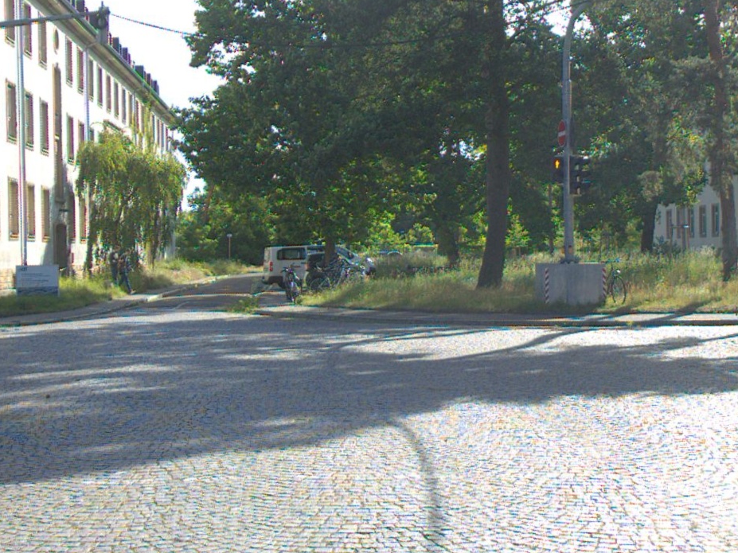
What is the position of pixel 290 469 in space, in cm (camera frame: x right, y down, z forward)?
(-55, 128, 897)

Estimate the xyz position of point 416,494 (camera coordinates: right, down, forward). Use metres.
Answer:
(0.30, 1.29, 7.98)

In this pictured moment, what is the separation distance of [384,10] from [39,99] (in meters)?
24.3

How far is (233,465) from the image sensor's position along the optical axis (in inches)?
359

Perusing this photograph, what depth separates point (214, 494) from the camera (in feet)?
26.6

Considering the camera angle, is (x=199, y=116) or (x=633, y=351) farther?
(x=199, y=116)

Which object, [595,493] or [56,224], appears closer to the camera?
[595,493]

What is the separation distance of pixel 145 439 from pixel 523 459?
3.22 metres

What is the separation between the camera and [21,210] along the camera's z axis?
1941 inches

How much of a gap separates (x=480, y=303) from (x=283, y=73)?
18.7 m

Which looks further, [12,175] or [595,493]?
[12,175]

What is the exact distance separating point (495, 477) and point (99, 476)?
2735 millimetres

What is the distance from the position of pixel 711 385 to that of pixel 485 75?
21.3 metres

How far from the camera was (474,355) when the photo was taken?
18514 mm

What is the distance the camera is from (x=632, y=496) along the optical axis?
316 inches

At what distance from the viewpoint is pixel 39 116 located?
53.0 metres

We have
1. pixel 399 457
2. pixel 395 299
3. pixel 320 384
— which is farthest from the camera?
pixel 395 299

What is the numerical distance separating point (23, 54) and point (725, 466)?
4475 centimetres

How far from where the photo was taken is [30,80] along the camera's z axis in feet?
169

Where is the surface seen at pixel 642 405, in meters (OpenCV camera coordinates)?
(2.66, 1.19, 12.47)

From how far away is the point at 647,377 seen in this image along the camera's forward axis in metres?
15.1

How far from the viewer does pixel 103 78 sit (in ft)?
229

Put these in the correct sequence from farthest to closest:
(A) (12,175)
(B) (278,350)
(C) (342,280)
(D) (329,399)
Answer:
(A) (12,175), (C) (342,280), (B) (278,350), (D) (329,399)
